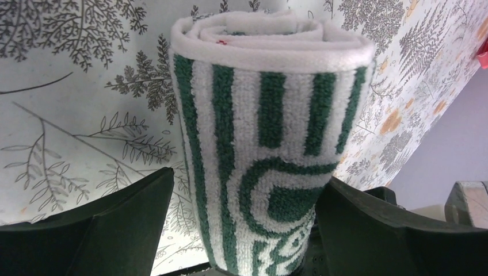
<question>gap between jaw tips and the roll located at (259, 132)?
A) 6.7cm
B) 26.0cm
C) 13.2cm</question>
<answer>A</answer>
